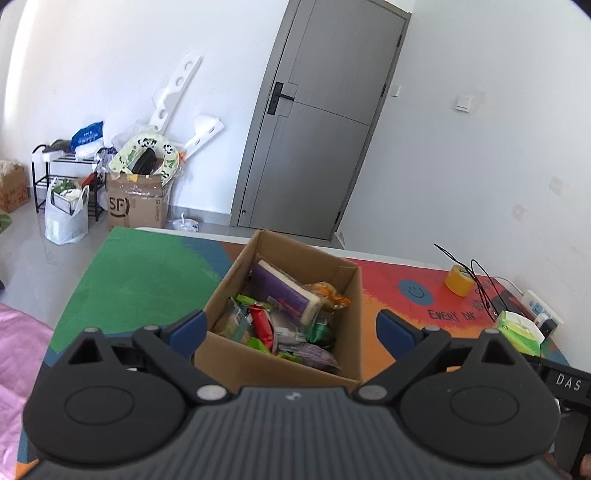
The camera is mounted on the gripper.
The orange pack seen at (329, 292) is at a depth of 34.3cm.
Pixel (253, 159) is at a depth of 185.8cm.
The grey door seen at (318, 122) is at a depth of 179.8cm.
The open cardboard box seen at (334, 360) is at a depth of 28.8cm.
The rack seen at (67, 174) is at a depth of 142.2cm.
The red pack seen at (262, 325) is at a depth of 30.5cm.
